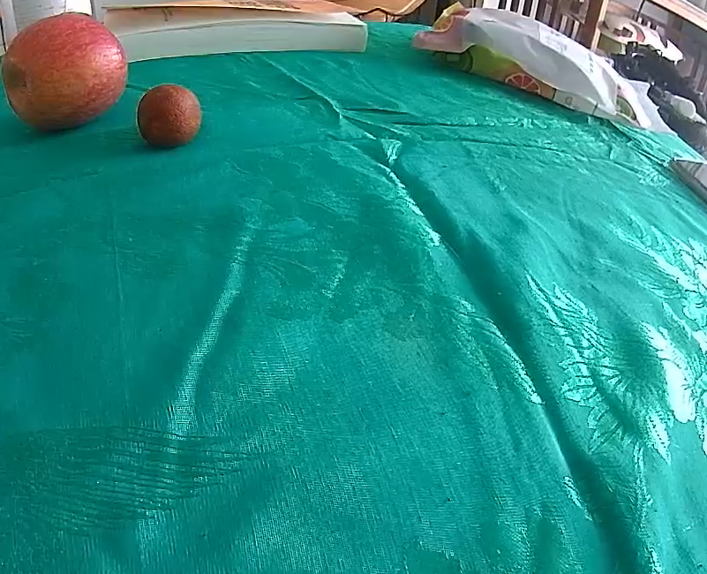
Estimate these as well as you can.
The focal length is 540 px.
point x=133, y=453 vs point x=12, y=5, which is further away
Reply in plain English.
Point x=12, y=5 sits farther back.
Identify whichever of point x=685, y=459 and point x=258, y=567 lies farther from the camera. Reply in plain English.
Point x=685, y=459 is further.
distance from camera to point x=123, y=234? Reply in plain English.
Its depth is about 0.188 metres.
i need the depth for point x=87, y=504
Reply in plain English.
Looks like 0.106 metres.
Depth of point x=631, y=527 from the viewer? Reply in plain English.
Close to 0.125 metres.
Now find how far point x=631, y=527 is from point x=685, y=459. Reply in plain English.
The distance is about 0.041 metres.
